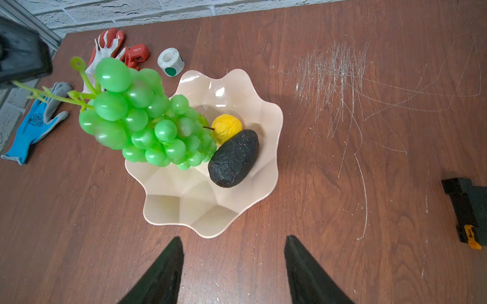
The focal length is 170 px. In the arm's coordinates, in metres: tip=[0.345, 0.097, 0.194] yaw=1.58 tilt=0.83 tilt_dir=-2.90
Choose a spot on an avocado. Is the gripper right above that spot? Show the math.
Avocado: pixel (234, 158)
Where the gripper would land: (261, 223)
Error right in the image ~ -0.028 m
Error up in the image ~ 0.082 m
Image right, in the arm's axes = (cos(yaw), sin(yaw)) = (cos(1.58), sin(1.58)) = (-0.009, 1.000)
Image up, in the arm's axes = (-sin(yaw), cos(yaw)) = (-1.000, -0.009)
Move = error right * image right + error up * image up = -0.028 * (-0.009, 1.000) + 0.082 * (-1.000, -0.009) = (-0.082, -0.029) m
Target = tip + move = (0.345, 0.097) + (-0.082, -0.029) = (0.263, 0.068) m
Distance to move = sqrt((-0.082)**2 + (-0.029)**2) = 0.087 m
Lined up (within 0.02 m)? 0.087 >= 0.02, so no
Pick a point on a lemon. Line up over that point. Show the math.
Lemon: pixel (227, 126)
Where the gripper would land: (261, 223)
Error right in the image ~ -0.041 m
Error up in the image ~ 0.135 m
Image right, in the arm's axes = (cos(yaw), sin(yaw)) = (cos(1.58), sin(1.58)) = (-0.009, 1.000)
Image up, in the arm's axes = (-sin(yaw), cos(yaw)) = (-1.000, -0.009)
Move = error right * image right + error up * image up = -0.041 * (-0.009, 1.000) + 0.135 * (-1.000, -0.009) = (-0.135, -0.042) m
Target = tip + move = (0.345, 0.097) + (-0.135, -0.042) = (0.210, 0.055) m
Distance to move = sqrt((-0.135)**2 + (-0.042)**2) = 0.141 m
Lined up before the move (within 0.02 m)? 0.141 >= 0.02, so no
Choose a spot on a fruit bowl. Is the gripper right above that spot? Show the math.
Fruit bowl: pixel (185, 200)
Where the gripper would land: (261, 223)
Error right in the image ~ -0.116 m
Error up in the image ~ 0.034 m
Image right, in the arm's axes = (cos(yaw), sin(yaw)) = (cos(1.58), sin(1.58)) = (-0.009, 1.000)
Image up, in the arm's axes = (-sin(yaw), cos(yaw)) = (-1.000, -0.009)
Move = error right * image right + error up * image up = -0.116 * (-0.009, 1.000) + 0.034 * (-1.000, -0.009) = (-0.033, -0.116) m
Target = tip + move = (0.345, 0.097) + (-0.033, -0.116) = (0.312, -0.019) m
Distance to move = sqrt((-0.033)**2 + (-0.116)**2) = 0.121 m
Lined up (within 0.02 m)? 0.121 >= 0.02, so no
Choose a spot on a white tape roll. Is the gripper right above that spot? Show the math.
White tape roll: pixel (170, 59)
Where the gripper would land: (261, 223)
Error right in the image ~ -0.191 m
Error up in the image ~ 0.332 m
Image right, in the arm's axes = (cos(yaw), sin(yaw)) = (cos(1.58), sin(1.58)) = (-0.009, 1.000)
Image up, in the arm's axes = (-sin(yaw), cos(yaw)) = (-1.000, -0.009)
Move = error right * image right + error up * image up = -0.191 * (-0.009, 1.000) + 0.332 * (-1.000, -0.009) = (-0.330, -0.194) m
Target = tip + move = (0.345, 0.097) + (-0.330, -0.194) = (0.015, -0.097) m
Distance to move = sqrt((-0.330)**2 + (-0.194)**2) = 0.383 m
Lined up (within 0.02 m)? 0.383 >= 0.02, so no
